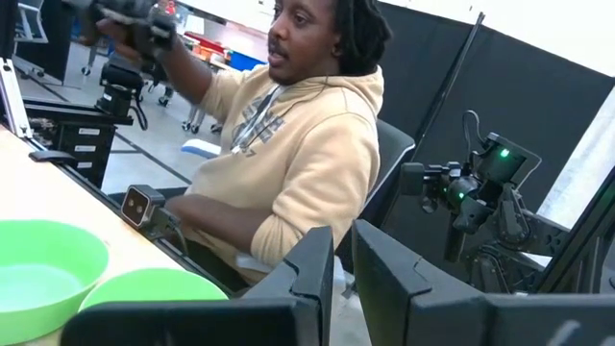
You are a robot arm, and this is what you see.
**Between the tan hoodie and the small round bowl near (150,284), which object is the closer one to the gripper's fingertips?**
the small round bowl

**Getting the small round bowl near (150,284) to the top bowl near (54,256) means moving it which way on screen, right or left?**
left

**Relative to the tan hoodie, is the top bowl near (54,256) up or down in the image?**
down

